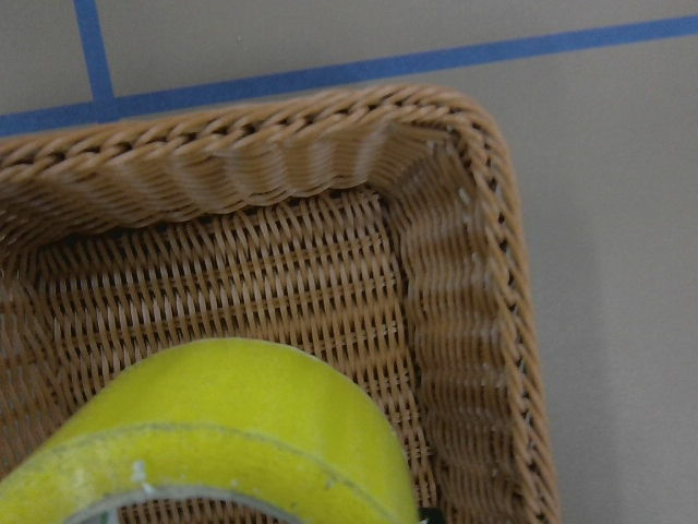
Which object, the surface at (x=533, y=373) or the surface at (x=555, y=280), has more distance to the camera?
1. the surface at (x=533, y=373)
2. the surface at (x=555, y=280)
2
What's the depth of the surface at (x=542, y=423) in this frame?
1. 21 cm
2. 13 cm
1
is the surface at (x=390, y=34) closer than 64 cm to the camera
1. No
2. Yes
2
